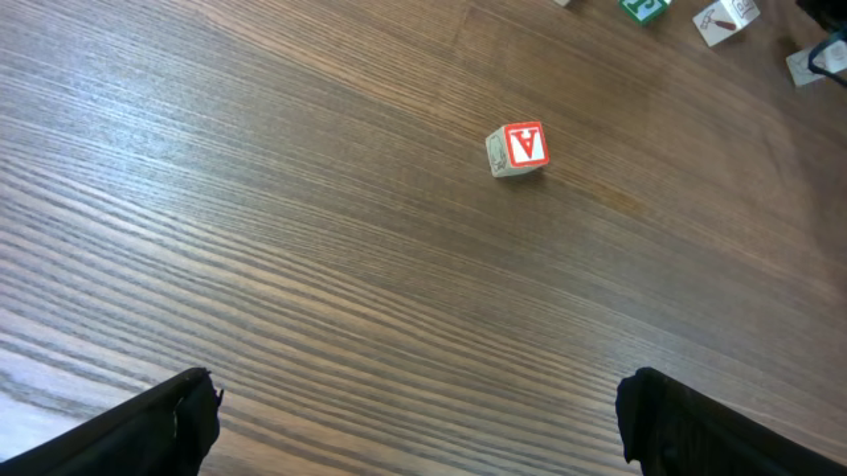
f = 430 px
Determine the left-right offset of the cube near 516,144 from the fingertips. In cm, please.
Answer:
right by 6.2 centimeters
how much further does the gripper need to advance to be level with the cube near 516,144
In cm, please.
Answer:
21.3 centimeters
